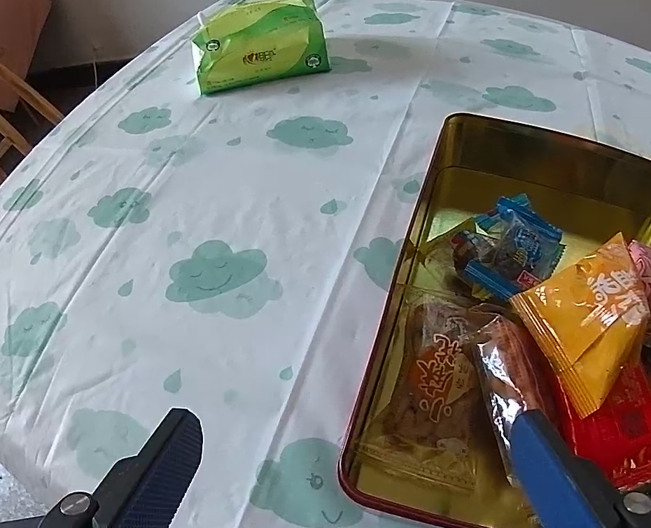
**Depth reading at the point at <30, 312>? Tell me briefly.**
Roughly 269 mm.

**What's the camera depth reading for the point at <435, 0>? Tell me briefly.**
Somewhere near 523 mm.

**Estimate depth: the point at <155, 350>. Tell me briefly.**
Looks like 239 mm.

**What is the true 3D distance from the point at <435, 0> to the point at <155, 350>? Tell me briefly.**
Around 577 mm, point to point.

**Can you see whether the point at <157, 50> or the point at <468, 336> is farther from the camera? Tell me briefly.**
The point at <157, 50>.

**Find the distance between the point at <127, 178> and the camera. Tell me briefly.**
I'd say 342 mm.

